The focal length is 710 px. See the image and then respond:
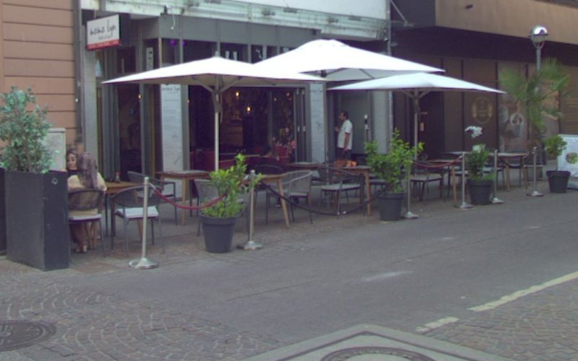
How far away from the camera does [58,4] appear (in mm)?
10937

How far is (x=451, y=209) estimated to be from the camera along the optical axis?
12494 mm

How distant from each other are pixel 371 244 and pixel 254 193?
1.64 metres

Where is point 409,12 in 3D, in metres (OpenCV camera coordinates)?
(2.88, -3.93, 17.05)

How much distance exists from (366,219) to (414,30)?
25.5ft

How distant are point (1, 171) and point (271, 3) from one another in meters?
7.99

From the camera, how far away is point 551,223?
10.6 m

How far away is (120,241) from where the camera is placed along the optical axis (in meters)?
9.15

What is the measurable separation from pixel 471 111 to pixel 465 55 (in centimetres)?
152

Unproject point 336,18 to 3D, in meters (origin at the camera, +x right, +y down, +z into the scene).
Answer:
(1.05, -3.54, 15.85)

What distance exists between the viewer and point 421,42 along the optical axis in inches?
721

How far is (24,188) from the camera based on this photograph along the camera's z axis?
7366mm

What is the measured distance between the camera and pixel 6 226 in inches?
311

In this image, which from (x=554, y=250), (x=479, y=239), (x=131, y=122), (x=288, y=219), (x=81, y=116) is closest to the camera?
(x=554, y=250)

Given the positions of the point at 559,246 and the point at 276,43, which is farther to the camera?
the point at 276,43

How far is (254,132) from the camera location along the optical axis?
64.9ft

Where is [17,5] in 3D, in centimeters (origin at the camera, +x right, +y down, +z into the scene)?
(-419, -263, 1043)

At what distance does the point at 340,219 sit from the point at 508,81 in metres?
8.68

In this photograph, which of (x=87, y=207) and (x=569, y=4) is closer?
(x=87, y=207)

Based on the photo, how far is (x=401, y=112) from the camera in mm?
17617

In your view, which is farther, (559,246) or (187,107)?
(187,107)

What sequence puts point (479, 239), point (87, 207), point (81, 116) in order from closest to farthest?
point (87, 207)
point (479, 239)
point (81, 116)

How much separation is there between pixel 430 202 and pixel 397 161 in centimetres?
277
